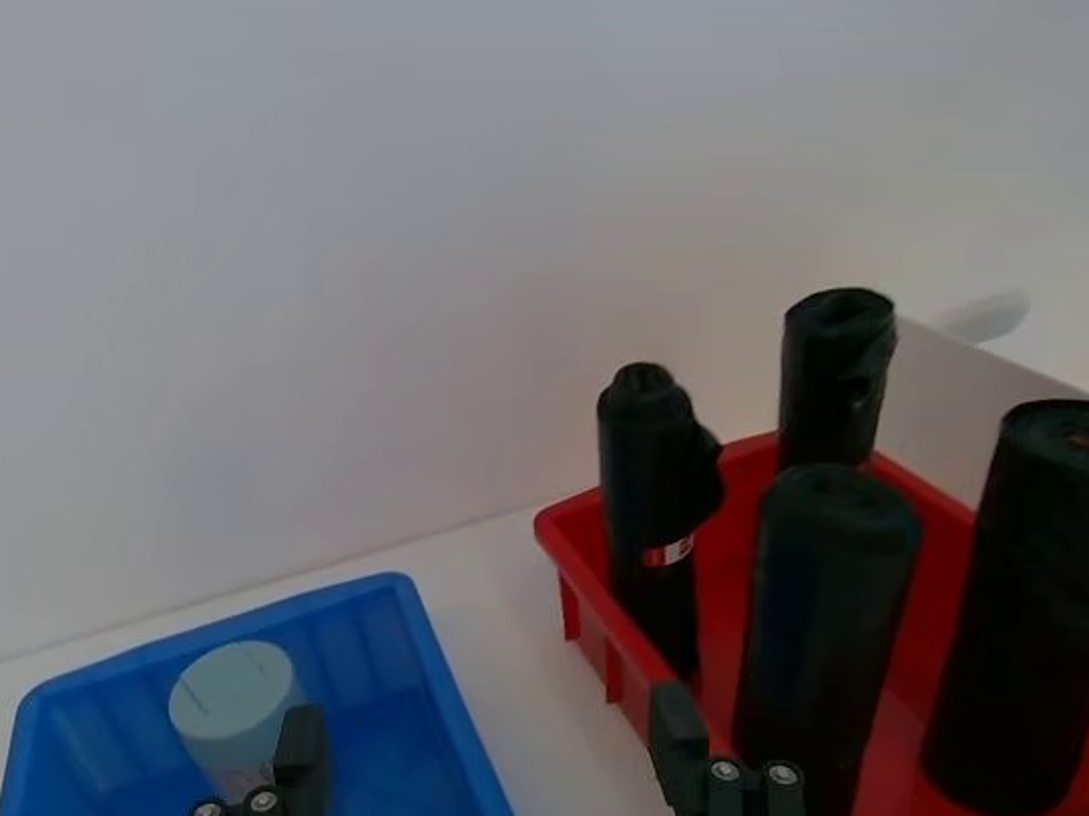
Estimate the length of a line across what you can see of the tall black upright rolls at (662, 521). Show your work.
True size ≈ 4.2 cm
Opposite edges: (606, 526), (710, 517)
Apparent size = √((710 - 606)² + (526 - 517)²) = 104 px
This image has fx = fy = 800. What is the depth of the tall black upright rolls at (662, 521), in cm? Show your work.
Distance = focal length · true size / apparent size = 800 · 4.2 / 104 = 32.3 cm
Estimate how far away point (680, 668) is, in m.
0.362
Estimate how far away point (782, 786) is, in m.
0.156
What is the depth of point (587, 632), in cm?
39.3
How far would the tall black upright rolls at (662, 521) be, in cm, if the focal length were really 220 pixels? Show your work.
Distance = focal length · true size / apparent size = 220 · 4.2 / 104 = 8.9 cm
